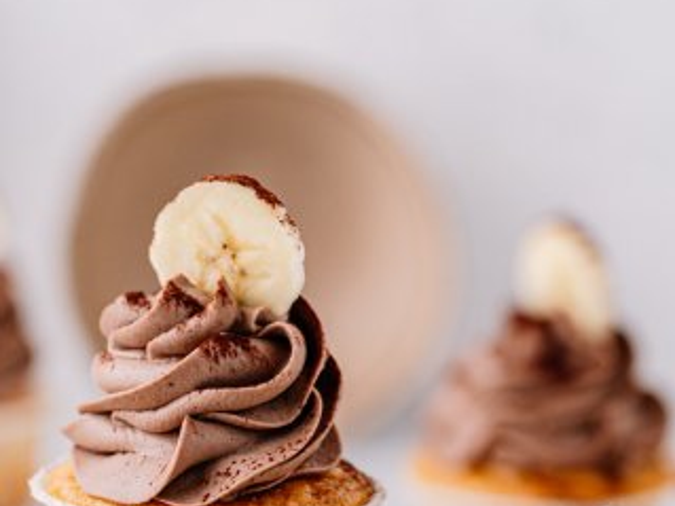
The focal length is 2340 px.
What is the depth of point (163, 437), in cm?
44.7
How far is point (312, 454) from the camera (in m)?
0.454
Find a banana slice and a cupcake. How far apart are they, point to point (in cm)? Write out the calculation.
Banana slice: at (231, 242), depth ≈ 43.9 cm
Cupcake: at (210, 452), depth ≈ 44.6 cm
Offset in the image plane ≈ 3.9 cm
Depth offset = 44.6 - 43.9 = 0.7 cm
Total distance = √(offset in the image plane² + depth offset²) = √(3.9² + 0.7²) = 4.0 cm
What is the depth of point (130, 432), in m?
0.451
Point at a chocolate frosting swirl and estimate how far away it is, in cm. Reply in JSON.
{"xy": [206, 401], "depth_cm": 44.3}
